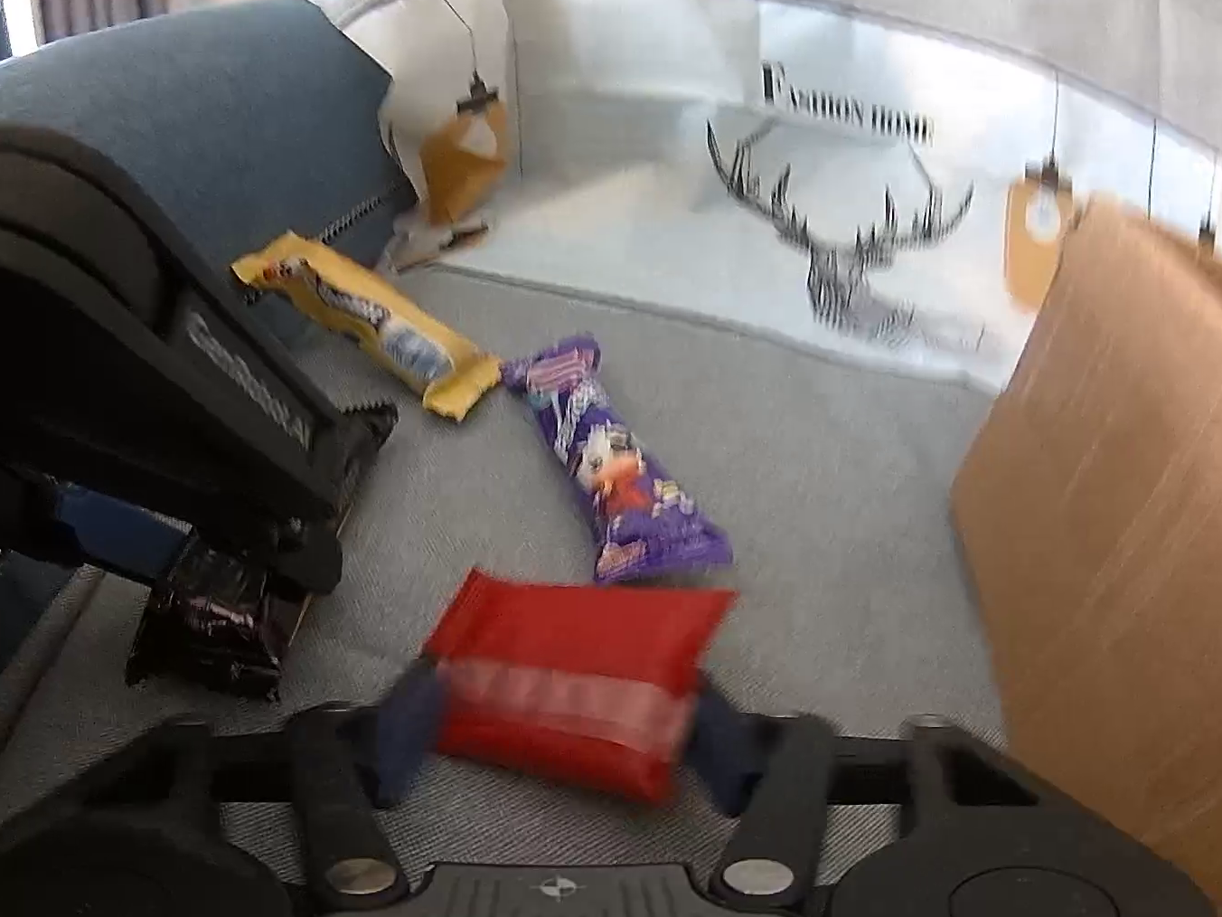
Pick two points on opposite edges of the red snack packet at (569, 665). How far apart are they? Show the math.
True size: about 4.3 cm
Opposite edges: (543, 776), (588, 586)
Apparent size = sqrt((588 - 543)^2 + (776 - 586)^2) = 195 px
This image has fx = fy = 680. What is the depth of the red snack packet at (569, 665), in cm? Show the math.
Distance from the camera = focal length * true size / apparent size = 680 * 4.3 / 195 = 15.0 cm
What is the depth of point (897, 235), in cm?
38.2
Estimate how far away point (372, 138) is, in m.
0.322
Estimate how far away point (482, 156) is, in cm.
37.3
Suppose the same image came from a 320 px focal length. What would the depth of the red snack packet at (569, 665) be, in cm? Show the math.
Distance from the camera = focal length * true size / apparent size = 320 * 4.3 / 195 = 7.1 cm
